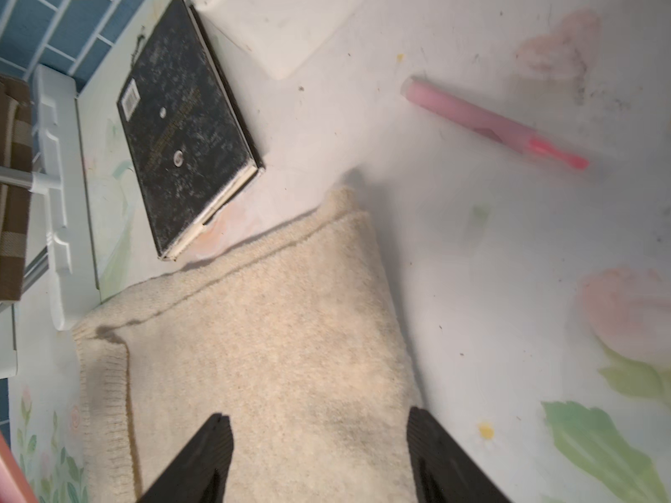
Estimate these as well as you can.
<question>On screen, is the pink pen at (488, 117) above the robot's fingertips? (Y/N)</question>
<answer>Y</answer>
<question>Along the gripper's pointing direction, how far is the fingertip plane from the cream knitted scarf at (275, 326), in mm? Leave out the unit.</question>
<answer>111</answer>
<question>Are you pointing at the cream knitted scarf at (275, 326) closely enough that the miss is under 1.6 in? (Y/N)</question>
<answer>N</answer>
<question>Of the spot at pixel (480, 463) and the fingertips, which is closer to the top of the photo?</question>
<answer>the fingertips</answer>
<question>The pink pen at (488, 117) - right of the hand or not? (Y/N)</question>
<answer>Y</answer>
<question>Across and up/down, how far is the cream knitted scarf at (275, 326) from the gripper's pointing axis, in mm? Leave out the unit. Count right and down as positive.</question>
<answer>-29, 52</answer>
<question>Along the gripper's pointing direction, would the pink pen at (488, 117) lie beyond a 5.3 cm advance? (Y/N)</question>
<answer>Y</answer>
